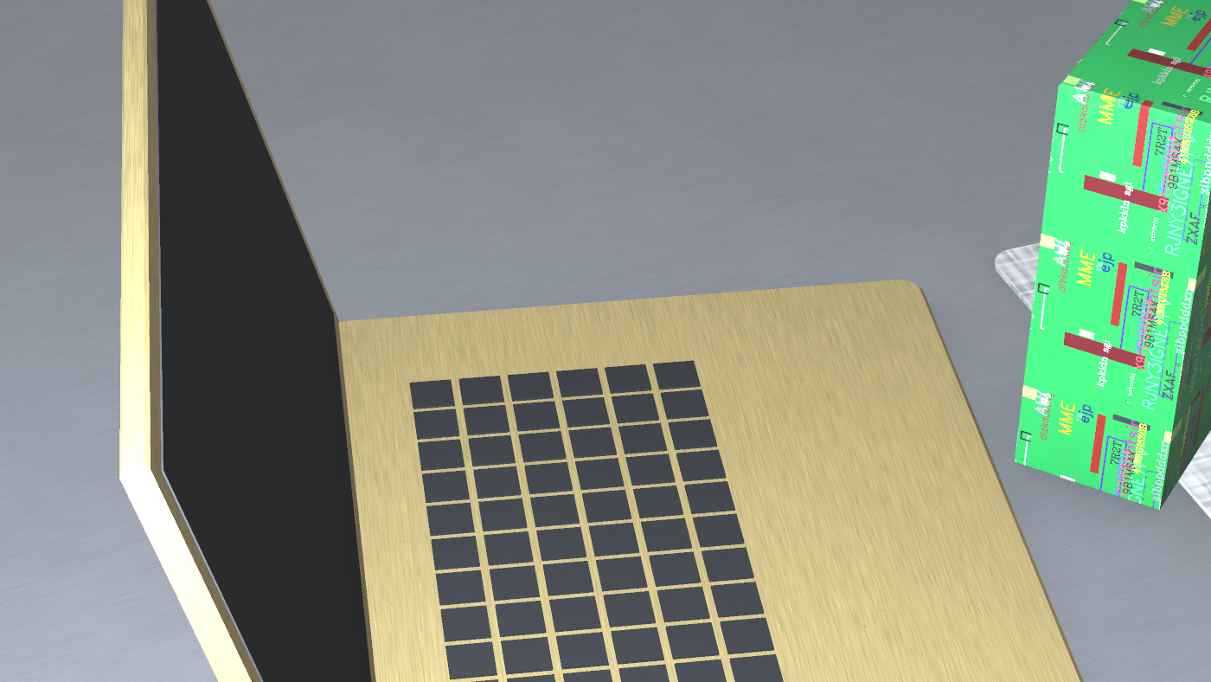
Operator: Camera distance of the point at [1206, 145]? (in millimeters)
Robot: 926 mm.
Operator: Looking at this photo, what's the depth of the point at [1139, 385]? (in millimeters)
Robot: 991 mm.
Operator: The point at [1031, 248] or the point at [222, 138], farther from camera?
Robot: The point at [1031, 248].
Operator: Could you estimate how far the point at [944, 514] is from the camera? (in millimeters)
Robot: 998 mm.
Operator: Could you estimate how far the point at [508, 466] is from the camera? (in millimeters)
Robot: 1020 mm.
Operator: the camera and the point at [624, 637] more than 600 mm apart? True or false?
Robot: True.
